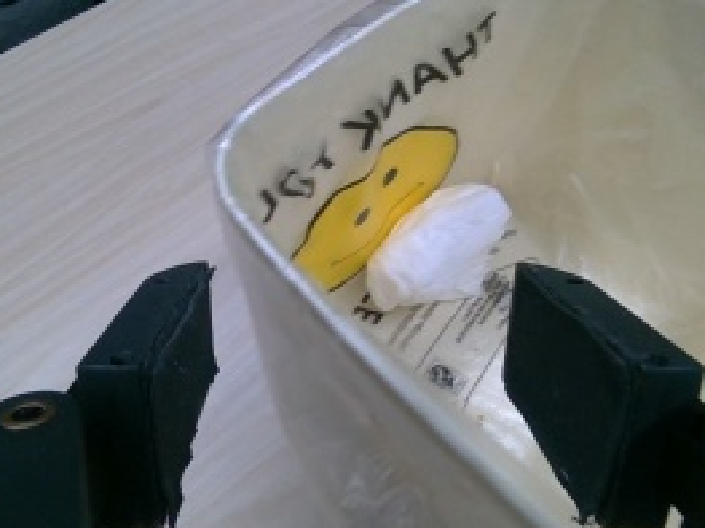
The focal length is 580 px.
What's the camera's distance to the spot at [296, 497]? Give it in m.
about 0.241 m
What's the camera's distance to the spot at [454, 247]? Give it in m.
about 0.259 m
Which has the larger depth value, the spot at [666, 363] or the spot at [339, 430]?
the spot at [339, 430]
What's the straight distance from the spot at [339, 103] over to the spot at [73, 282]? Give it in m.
about 0.190 m
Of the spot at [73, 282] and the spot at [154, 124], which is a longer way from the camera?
the spot at [154, 124]
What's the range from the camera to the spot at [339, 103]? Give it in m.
about 0.177 m
